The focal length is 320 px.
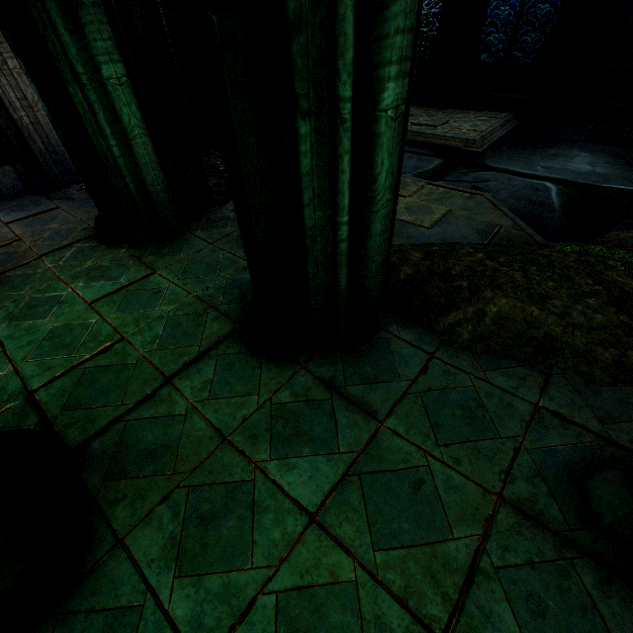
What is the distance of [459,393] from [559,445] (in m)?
0.68

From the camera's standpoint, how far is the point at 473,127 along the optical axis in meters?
8.56

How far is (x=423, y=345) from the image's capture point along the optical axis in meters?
2.83

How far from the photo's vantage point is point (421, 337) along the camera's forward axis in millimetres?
2900

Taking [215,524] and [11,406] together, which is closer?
[215,524]

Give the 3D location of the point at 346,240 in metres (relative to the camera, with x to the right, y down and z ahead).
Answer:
(0.20, -0.50, 2.08)

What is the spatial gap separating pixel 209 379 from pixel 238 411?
0.44 m

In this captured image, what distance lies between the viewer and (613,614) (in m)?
1.52

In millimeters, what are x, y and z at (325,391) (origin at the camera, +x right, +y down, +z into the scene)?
(75, 593, 2512)

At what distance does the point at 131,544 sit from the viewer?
1835mm

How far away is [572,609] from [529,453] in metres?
0.78

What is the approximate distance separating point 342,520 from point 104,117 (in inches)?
173

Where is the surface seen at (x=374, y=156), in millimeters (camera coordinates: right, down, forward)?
(324, -894, 1771)

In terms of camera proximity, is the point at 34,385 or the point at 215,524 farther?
the point at 34,385

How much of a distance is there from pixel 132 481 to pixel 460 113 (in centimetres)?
1224

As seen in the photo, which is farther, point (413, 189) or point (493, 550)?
point (413, 189)

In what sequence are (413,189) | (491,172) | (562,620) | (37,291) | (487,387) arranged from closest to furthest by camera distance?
(562,620) → (487,387) → (37,291) → (413,189) → (491,172)

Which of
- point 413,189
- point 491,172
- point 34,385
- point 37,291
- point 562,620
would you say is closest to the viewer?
point 562,620

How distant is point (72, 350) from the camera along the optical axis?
9.64 feet

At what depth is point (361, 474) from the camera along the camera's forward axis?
2.07m

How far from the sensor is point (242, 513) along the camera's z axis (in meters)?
1.92

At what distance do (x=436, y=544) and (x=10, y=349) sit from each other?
3.88 meters

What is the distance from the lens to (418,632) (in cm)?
150
